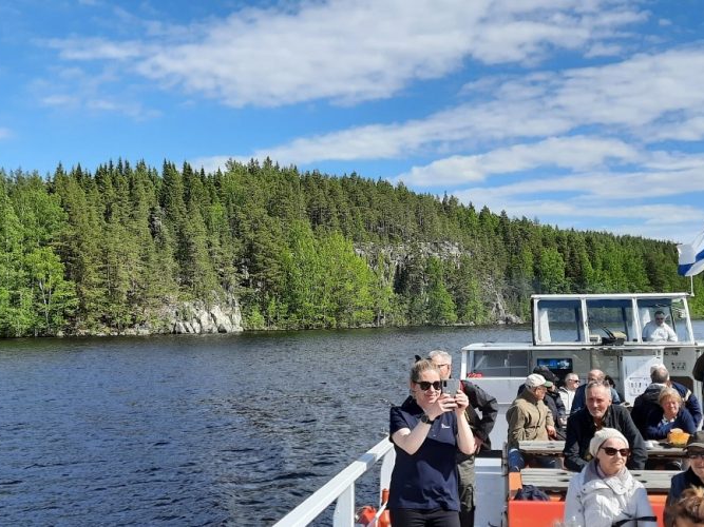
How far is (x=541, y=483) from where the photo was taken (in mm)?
6532

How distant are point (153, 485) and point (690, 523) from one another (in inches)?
720

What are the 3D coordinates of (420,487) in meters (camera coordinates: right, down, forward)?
(0.47, 1.54, 5.22)

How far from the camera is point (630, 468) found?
290 inches

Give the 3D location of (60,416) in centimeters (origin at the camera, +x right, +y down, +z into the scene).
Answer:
(-1186, 629, 3227)

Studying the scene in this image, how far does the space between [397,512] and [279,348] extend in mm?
69207

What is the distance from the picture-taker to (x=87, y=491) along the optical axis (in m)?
20.0

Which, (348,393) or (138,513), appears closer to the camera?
(138,513)

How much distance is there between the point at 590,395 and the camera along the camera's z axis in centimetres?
684

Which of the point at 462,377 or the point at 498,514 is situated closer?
the point at 498,514

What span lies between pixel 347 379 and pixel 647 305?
2954 centimetres

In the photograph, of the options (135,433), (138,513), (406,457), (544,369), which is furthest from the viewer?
(135,433)

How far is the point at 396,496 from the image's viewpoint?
5281mm

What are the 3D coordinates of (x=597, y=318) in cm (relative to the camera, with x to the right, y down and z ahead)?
(504, 114, 1532)

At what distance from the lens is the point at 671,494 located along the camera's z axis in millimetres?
4959

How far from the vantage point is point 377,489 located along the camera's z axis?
1782 centimetres

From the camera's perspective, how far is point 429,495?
5.22 m

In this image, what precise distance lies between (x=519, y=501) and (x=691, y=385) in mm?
10560

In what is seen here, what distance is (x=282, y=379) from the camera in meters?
44.8

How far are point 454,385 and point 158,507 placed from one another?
350 inches

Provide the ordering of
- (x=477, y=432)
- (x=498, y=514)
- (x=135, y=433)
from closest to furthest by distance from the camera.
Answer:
(x=477, y=432) → (x=498, y=514) → (x=135, y=433)

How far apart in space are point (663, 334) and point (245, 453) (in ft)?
44.5

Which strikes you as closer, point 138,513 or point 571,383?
point 571,383
